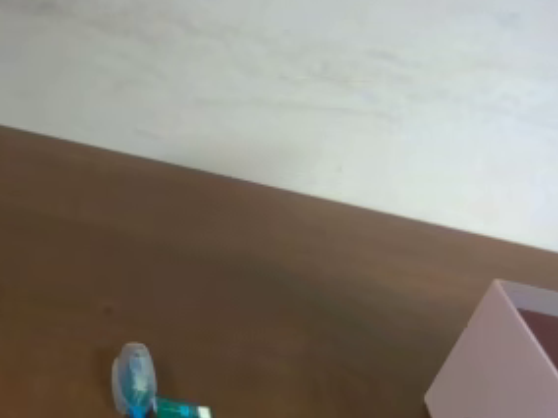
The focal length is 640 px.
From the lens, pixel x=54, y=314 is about 37.2 cm away.
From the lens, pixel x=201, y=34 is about 57.3 cm away.
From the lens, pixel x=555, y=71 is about 61.5 cm away.
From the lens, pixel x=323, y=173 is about 64.2 cm away.
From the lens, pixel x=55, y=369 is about 33.2 cm away.
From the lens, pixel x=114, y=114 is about 59.7 cm away.
